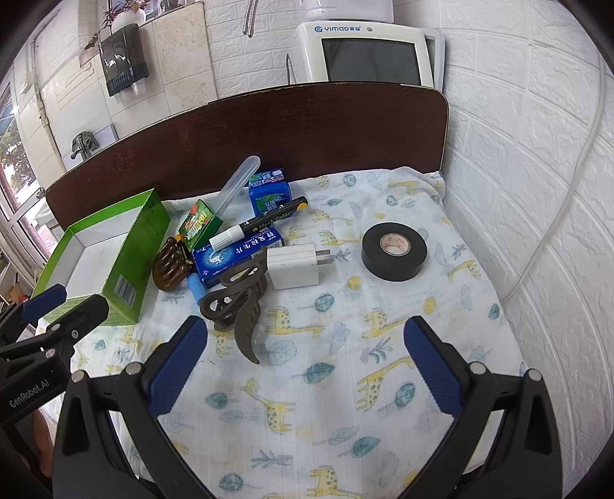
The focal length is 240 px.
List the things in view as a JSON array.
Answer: ["green and white box", "hair claw clips", "marker", "blue boxes", "small green box", "clear tube-like object", "white plug", "black tape roll", "patterned sheet", "headboard", "monitor", "faucet", "gripper"]
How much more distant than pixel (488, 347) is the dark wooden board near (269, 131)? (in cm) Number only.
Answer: 12.9
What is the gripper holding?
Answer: The gripper is open and is not holding anything.
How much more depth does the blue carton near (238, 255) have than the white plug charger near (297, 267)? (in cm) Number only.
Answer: 4.0
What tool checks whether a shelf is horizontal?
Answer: A spirit level
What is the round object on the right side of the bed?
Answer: It is a roll of black tape.
